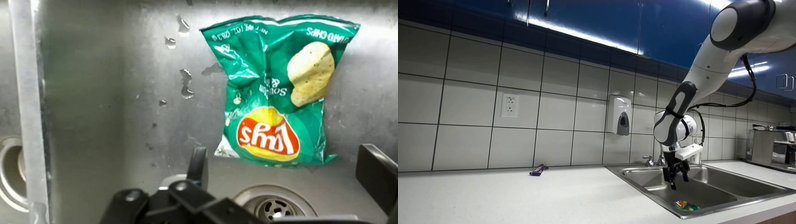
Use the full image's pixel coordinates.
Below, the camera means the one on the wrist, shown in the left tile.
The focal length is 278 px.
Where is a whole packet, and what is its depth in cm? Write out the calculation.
Location: (266, 94)
Edges: (279, 19), (283, 167)
Size in the image = sqrt((283 - 279)^2 + (167 - 19)^2) = 148 px
Real size: about 12.9 cm
Distance from the camera = focal length * real size / size in the image = 278 * 12.9 / 148 = 24.2 cm
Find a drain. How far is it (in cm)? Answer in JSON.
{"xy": [275, 205], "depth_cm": 31.9}
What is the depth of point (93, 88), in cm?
26.5
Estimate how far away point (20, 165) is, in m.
0.449
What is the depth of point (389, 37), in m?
0.249
